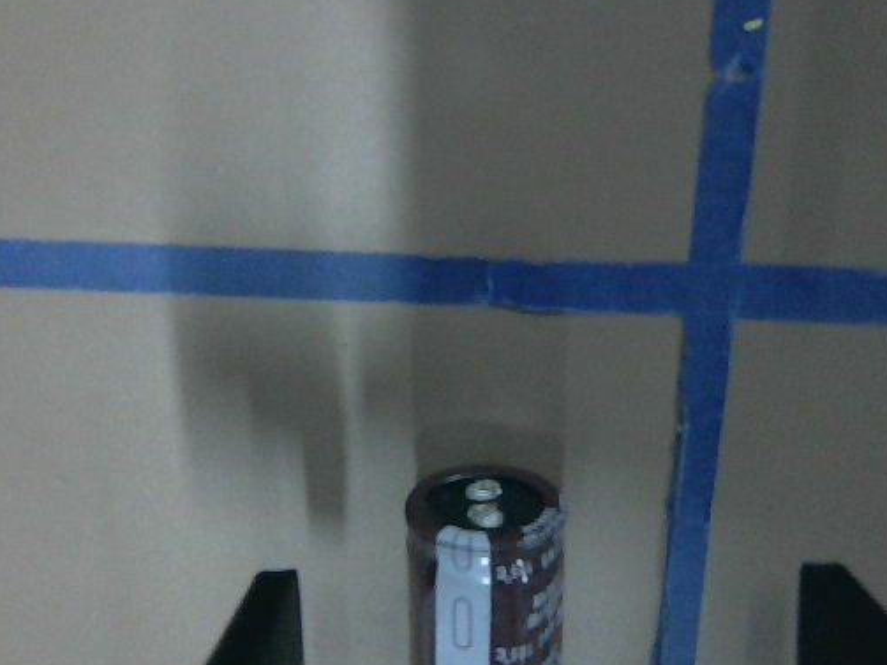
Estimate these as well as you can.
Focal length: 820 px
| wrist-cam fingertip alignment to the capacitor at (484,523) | Left by 0.5 inches and up by 0.7 inches |
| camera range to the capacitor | 5.7 inches |
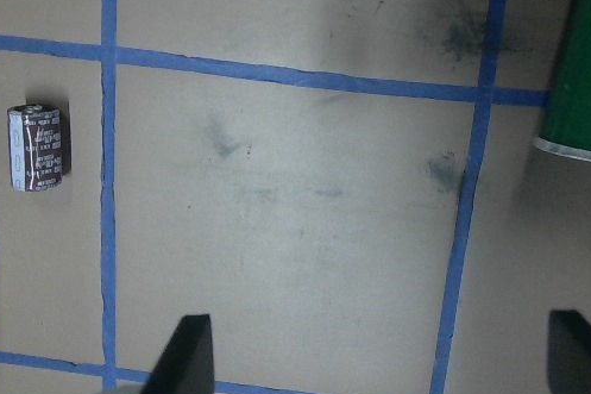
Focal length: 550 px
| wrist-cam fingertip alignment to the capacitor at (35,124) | Left by 7.8 inches and up by 1.6 inches |
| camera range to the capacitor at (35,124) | 13.4 inches |
